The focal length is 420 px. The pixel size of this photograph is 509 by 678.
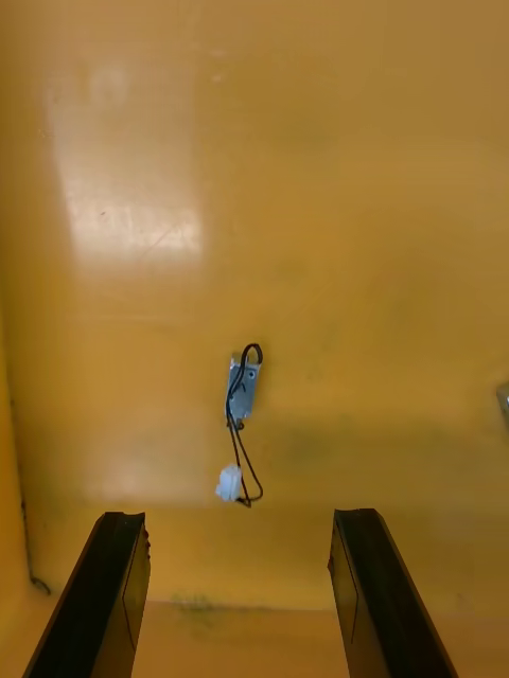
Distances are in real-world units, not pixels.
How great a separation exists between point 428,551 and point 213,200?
168 millimetres

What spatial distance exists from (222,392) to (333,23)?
0.436 feet

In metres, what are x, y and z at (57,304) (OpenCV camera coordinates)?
(-0.072, -0.009, 0.160)

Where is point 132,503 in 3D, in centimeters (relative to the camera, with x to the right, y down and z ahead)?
(-4.8, 7.5, 17.8)

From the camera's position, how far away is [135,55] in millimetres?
138

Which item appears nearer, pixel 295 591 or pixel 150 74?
pixel 150 74

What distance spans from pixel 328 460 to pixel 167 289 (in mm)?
93

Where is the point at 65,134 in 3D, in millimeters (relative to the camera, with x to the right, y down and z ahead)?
(-63, -69, 145)

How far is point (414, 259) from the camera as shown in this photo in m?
0.15

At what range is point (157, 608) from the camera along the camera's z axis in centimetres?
18.6

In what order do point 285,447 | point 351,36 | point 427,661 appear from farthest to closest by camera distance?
point 285,447, point 351,36, point 427,661

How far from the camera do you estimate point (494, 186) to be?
141 millimetres

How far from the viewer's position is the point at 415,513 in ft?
0.56

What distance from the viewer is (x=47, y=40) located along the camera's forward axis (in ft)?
0.46

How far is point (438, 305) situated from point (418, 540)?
10.0cm

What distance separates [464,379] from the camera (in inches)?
6.18

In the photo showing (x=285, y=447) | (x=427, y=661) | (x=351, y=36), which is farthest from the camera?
(x=285, y=447)

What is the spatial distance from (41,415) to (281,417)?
0.322ft

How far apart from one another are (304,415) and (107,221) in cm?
10.5

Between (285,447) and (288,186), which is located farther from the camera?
(285,447)

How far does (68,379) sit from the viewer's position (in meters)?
0.17

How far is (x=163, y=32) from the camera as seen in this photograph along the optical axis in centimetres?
13.6

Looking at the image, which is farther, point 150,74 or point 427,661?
point 150,74
